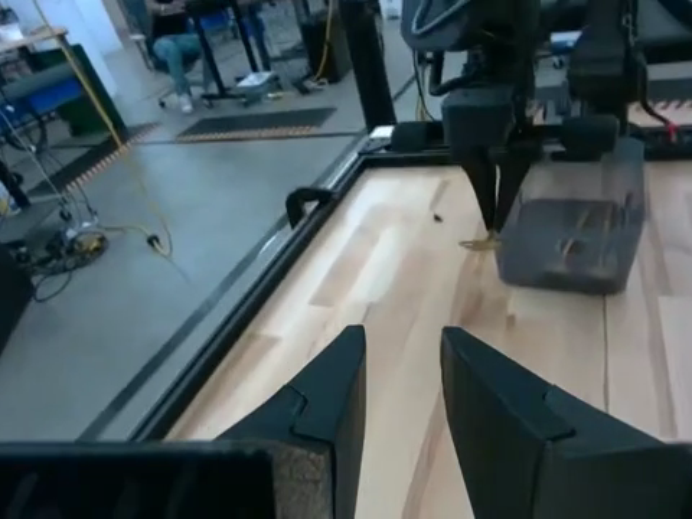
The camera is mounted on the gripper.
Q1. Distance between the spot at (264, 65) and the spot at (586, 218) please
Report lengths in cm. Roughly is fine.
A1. about 485 cm

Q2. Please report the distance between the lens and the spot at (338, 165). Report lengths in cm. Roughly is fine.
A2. about 296 cm

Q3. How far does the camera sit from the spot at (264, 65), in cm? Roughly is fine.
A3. about 483 cm

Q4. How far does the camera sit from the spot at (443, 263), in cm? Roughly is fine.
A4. about 54 cm

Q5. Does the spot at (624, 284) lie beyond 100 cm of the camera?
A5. no

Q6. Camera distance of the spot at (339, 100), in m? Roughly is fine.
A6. about 4.03 m

